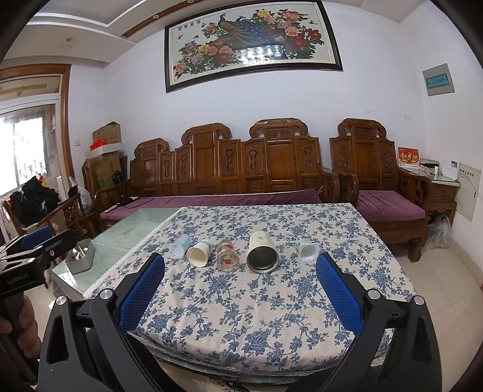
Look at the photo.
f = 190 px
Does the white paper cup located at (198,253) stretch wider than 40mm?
yes
